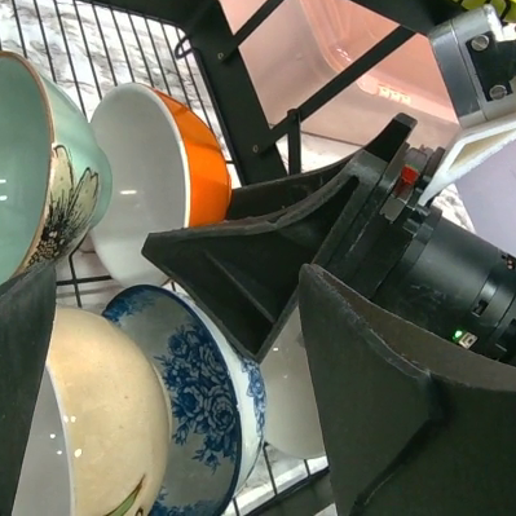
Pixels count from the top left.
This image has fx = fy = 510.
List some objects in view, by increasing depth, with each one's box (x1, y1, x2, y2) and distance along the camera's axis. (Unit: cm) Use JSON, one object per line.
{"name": "white bowl", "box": [14, 308, 171, 516], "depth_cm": 16.9}
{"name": "blue and white bowl", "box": [103, 286, 265, 516], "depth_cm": 24.6}
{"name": "orange and white bowl", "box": [89, 83, 231, 287], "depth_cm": 28.0}

